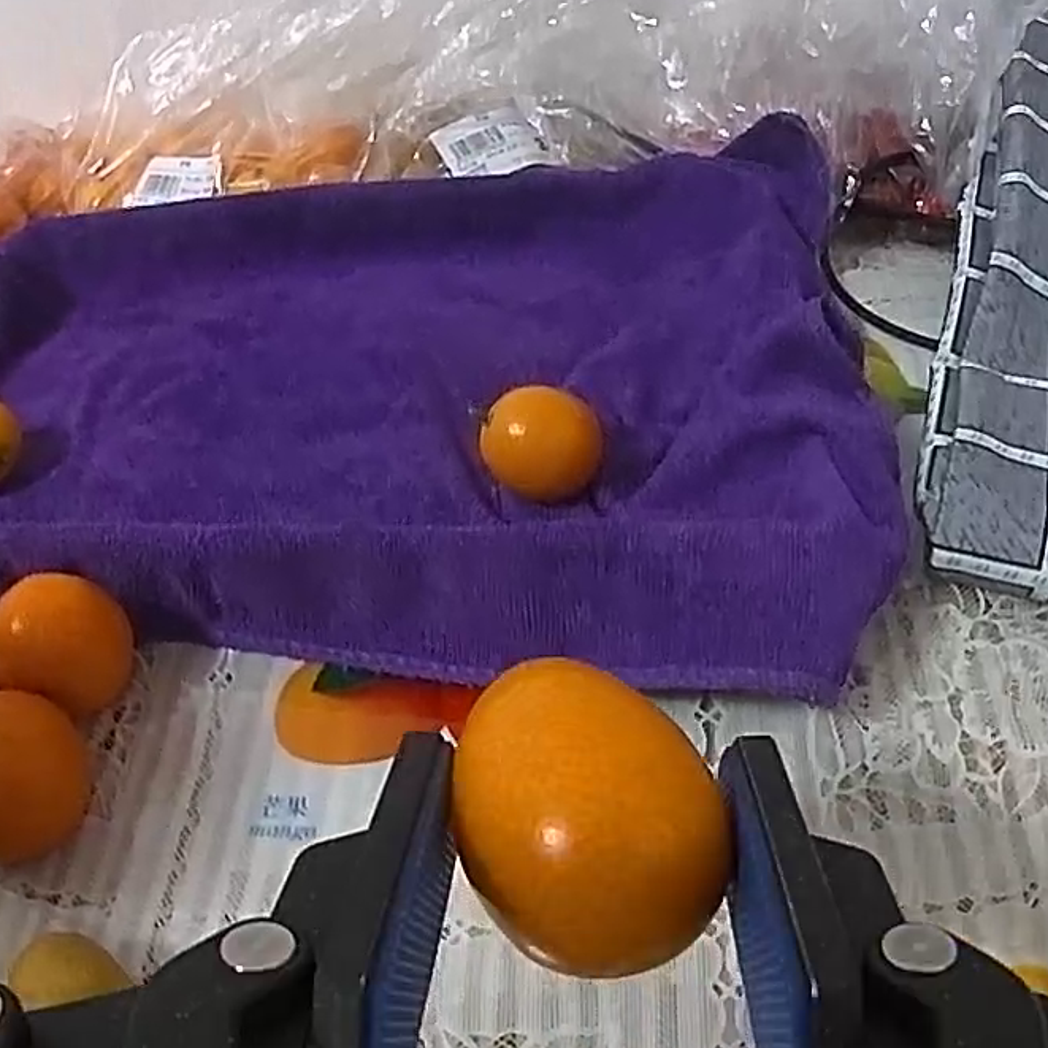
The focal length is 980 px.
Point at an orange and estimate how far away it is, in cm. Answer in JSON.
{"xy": [589, 822], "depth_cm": 9.8}
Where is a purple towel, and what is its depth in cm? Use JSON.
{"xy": [246, 392], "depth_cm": 32.7}
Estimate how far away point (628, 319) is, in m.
0.344
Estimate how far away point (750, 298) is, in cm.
31.4
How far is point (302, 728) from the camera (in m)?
0.227
